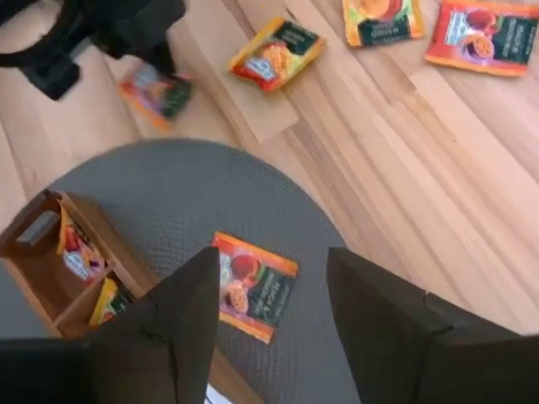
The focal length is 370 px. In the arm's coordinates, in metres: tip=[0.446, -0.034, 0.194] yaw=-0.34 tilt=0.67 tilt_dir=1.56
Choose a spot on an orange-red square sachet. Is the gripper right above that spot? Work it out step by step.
Orange-red square sachet: at (255, 283)
Going straight down, the gripper lands at: (318, 285)
Error right in the image ≈ -0.049 m
Error up in the image ≈ 0.002 m
Image right, in the arm's axes = (cos(yaw), sin(yaw)) = (cos(-0.34), sin(-0.34)) = (0.943, -0.333)
Image up, in the arm's axes = (-sin(yaw), cos(yaw)) = (0.333, 0.943)
Move = error right × image right + error up × image up = -0.049 × (0.943, -0.333) + 0.002 × (0.333, 0.943) = (-0.046, 0.018) m
Target = tip + move = (0.446, -0.034) + (-0.046, 0.018) = (0.400, -0.016) m
Length of the move = √((-0.046)² + 0.018²) = 0.049 m
Lined up (within 0.02 m)? 0.049 ≥ 0.02, so no
